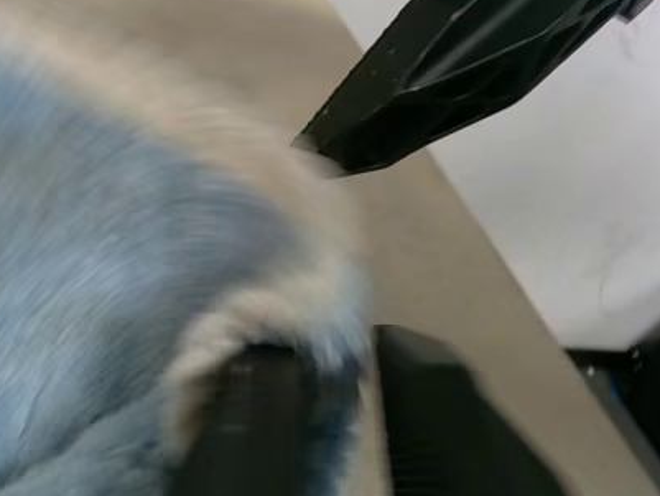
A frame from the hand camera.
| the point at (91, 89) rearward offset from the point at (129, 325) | 20 millimeters |
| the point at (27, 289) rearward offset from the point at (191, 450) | 33 millimeters |
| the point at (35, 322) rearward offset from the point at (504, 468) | 28 millimeters |
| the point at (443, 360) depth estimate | 82 millimeters |
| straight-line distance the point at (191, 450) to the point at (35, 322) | 44 millimeters |
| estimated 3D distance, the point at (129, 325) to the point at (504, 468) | 57 millimeters |
